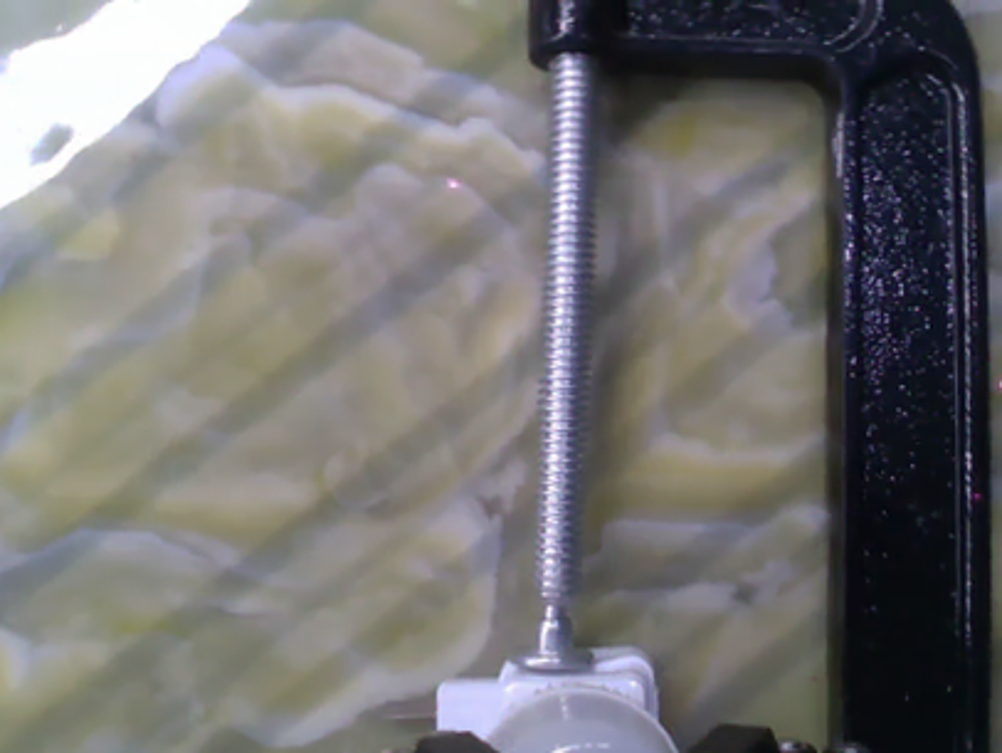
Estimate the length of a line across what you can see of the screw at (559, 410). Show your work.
True size ≈ 17.5 cm
Edges: (556, 668), (564, 55)
Size in the image = √((564 - 556)² + (668 - 55)²) = 613 px
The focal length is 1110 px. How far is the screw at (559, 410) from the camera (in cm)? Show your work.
Depth = focal length · true size / size in the image = 1110 · 17.5 / 613 = 31.7 cm
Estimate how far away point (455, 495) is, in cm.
34.1
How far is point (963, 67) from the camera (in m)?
0.333
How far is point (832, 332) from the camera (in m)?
0.338
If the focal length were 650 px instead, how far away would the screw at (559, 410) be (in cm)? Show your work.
Depth = focal length · true size / size in the image = 650 · 17.5 / 613 = 18.6 cm
